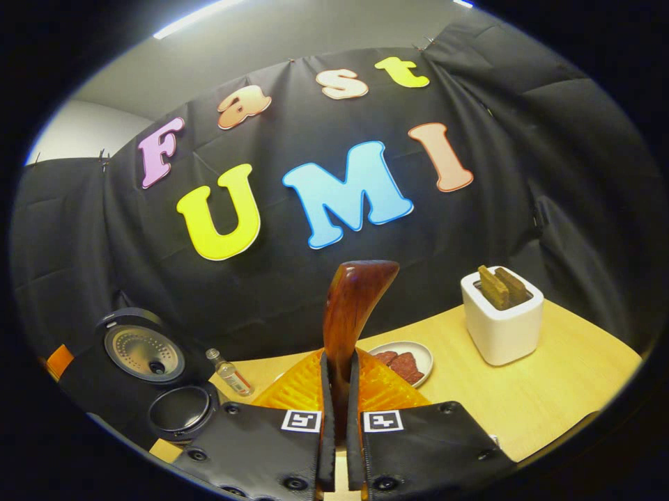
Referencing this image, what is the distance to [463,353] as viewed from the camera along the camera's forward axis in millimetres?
416

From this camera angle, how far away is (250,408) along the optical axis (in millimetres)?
59

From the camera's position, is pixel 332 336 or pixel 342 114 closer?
pixel 332 336

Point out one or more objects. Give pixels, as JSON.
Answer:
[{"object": "counter", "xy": [555, 390]}]

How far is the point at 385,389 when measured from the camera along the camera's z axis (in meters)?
0.083

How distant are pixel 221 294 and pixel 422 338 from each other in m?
0.719

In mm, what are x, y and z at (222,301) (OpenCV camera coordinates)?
(-434, 222, 764)

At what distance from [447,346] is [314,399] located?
53.3 centimetres

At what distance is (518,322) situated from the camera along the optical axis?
269 millimetres

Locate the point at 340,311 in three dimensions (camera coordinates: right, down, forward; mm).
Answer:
(3, 33, 103)

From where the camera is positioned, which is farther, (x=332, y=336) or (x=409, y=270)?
(x=409, y=270)

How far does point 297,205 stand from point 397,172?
0.358 metres

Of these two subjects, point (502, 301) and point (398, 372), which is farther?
point (398, 372)

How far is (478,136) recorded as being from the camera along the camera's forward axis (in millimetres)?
622

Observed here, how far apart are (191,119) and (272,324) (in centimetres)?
106.6

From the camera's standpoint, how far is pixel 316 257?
2.413 ft

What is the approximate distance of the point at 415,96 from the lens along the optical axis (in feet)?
2.086

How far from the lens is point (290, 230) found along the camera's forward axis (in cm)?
72.8
